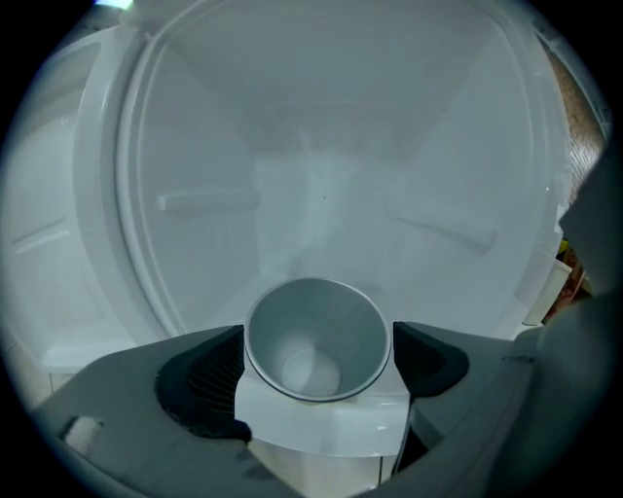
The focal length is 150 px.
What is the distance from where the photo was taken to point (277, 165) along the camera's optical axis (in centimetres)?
22.5

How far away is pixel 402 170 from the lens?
0.18 m

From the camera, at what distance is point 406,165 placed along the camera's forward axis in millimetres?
181

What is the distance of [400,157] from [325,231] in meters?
0.17

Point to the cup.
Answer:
[316, 340]

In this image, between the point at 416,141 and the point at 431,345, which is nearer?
the point at 431,345

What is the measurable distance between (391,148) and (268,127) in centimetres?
20.5

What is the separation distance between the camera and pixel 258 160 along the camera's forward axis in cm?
22.0

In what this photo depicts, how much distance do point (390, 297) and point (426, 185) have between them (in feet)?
0.62

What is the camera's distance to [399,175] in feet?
0.62

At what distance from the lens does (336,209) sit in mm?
227

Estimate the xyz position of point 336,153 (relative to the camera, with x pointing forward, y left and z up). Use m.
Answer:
(0.202, -0.035, 0.152)

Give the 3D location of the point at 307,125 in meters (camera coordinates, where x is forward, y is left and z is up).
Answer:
(0.196, 0.011, 0.203)

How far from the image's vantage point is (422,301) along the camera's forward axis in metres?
0.21

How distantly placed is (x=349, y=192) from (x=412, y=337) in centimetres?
20.5

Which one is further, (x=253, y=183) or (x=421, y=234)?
(x=253, y=183)

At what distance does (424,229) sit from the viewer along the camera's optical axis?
0.19m

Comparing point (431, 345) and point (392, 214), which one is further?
point (392, 214)
